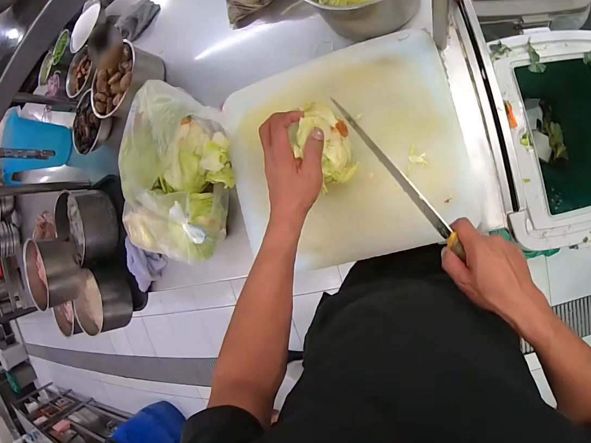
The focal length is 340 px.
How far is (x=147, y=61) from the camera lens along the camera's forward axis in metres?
0.624

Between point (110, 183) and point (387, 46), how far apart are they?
73.5 cm

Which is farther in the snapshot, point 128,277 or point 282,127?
point 128,277

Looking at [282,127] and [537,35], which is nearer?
[282,127]

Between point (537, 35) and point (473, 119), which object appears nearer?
point (473, 119)

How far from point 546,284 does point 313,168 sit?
1.284 metres

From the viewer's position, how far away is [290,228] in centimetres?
43.1

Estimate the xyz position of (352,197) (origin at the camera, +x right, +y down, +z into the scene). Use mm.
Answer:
(89, -38, 517)

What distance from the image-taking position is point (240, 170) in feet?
1.973

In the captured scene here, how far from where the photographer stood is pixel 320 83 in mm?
511

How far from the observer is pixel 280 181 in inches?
17.22

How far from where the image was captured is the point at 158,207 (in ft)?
1.761

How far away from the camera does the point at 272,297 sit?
411 mm

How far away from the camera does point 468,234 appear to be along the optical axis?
344 mm

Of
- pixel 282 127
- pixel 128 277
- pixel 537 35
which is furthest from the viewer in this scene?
pixel 128 277

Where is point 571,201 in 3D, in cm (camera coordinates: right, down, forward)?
(70.9, -5.4, 65.4)

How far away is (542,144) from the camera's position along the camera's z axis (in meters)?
0.842

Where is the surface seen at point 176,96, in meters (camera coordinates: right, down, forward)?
(-0.227, -0.219, 0.553)

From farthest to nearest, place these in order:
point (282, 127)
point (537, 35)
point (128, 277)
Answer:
point (128, 277) > point (537, 35) > point (282, 127)

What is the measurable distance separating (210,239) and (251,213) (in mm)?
89

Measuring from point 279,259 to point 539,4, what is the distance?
790mm

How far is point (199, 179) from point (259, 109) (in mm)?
168

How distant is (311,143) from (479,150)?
266 mm
